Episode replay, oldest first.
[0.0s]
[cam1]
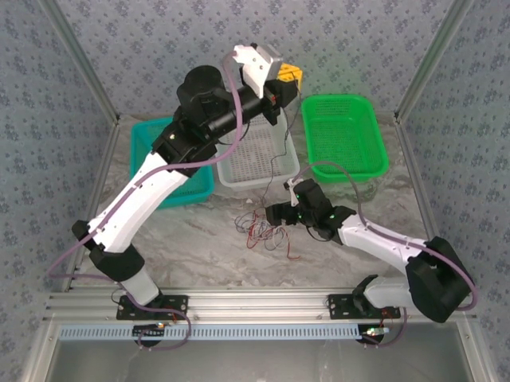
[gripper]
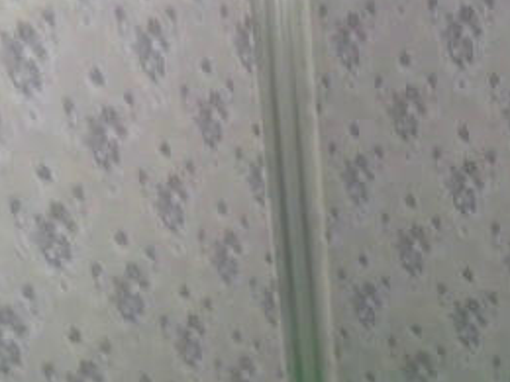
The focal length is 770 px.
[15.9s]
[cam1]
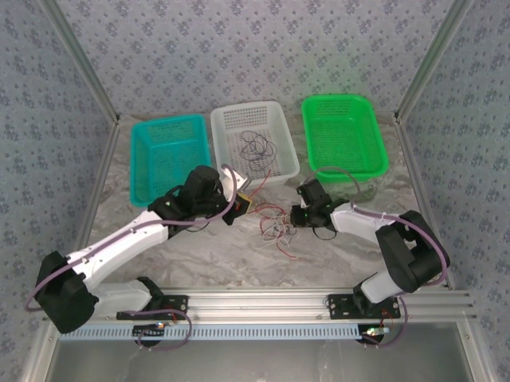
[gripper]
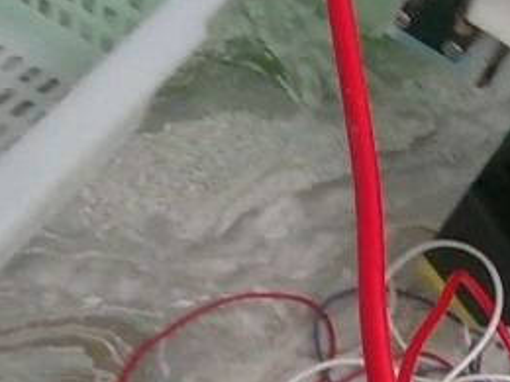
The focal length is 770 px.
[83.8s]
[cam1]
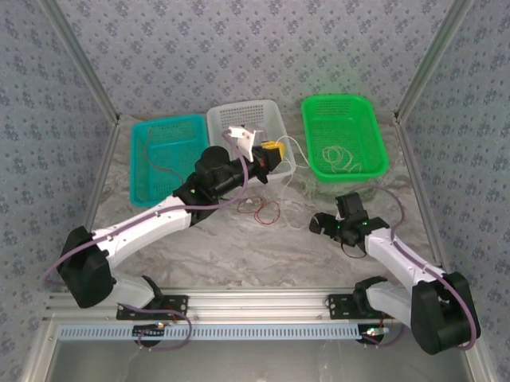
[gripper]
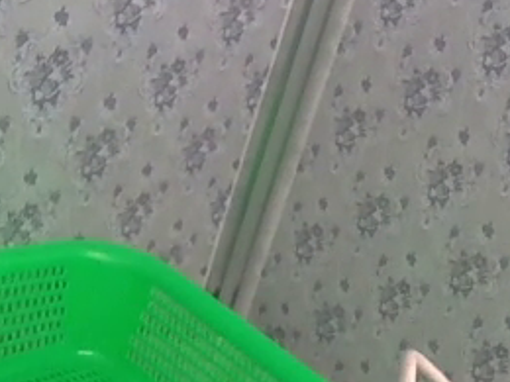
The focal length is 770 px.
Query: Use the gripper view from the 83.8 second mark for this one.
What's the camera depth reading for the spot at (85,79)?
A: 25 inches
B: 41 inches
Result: A: 25 inches
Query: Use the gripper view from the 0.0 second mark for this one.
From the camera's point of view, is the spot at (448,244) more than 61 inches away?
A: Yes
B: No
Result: B: No
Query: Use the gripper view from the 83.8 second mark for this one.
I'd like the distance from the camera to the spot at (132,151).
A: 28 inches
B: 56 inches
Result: A: 28 inches
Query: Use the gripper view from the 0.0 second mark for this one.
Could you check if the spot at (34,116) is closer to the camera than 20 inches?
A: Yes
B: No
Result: B: No
